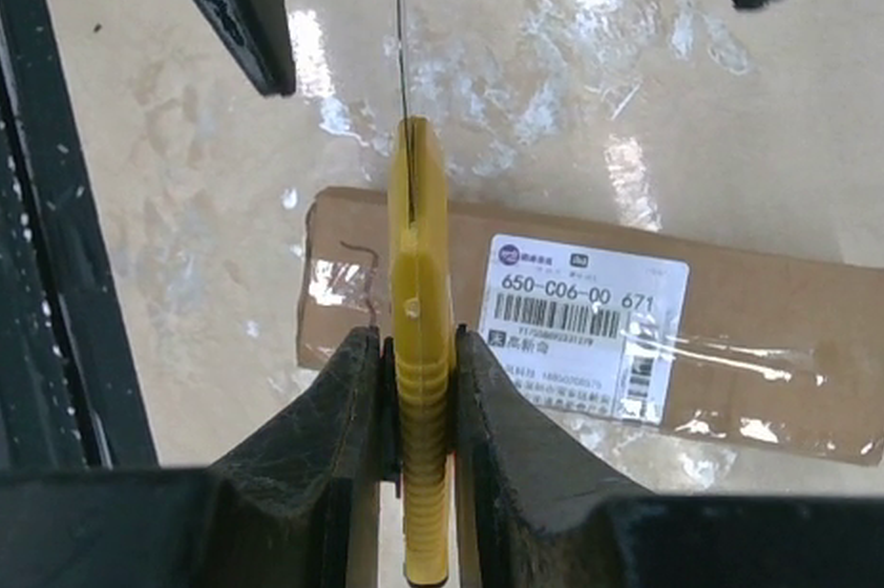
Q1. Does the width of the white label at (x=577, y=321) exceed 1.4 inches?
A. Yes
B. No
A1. A. Yes

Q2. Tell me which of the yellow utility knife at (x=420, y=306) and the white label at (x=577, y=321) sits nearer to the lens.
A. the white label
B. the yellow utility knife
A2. B. the yellow utility knife

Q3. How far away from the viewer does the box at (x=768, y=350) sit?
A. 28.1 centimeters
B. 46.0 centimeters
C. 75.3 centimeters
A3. A. 28.1 centimeters

